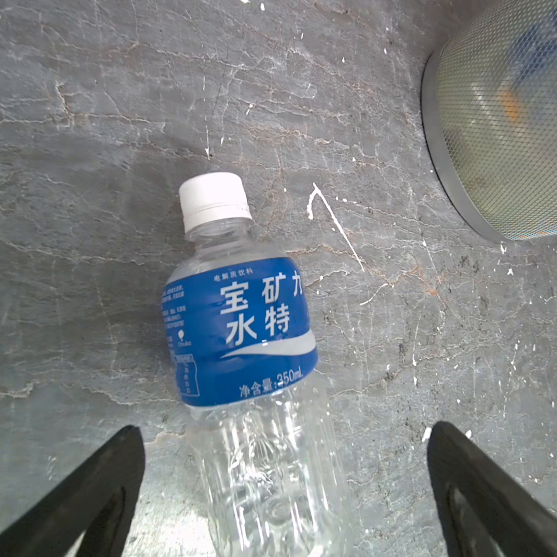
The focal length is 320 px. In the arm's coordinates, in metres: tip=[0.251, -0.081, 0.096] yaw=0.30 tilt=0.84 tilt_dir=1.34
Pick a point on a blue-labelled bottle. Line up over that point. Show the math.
Blue-labelled bottle: at (242, 342)
Where the gripper would land: (244, 426)
Error right in the image ≈ -0.005 m
Error up in the image ≈ 0.029 m
Image right, in the arm's axes = (cos(yaw), sin(yaw)) = (cos(0.30), sin(0.30)) = (0.955, 0.296)
Image up, in the arm's axes = (-sin(yaw), cos(yaw)) = (-0.296, 0.955)
Move = error right × image right + error up × image up = -0.005 × (0.955, 0.296) + 0.029 × (-0.296, 0.955) = (-0.013, 0.026) m
Target = tip + move = (0.251, -0.081) + (-0.013, 0.026) = (0.238, -0.055) m
Length of the move = √((-0.013)² + 0.026²) = 0.029 m
Lined up to begin with (within 0.02 m)? 0.029 ≥ 0.02, so no
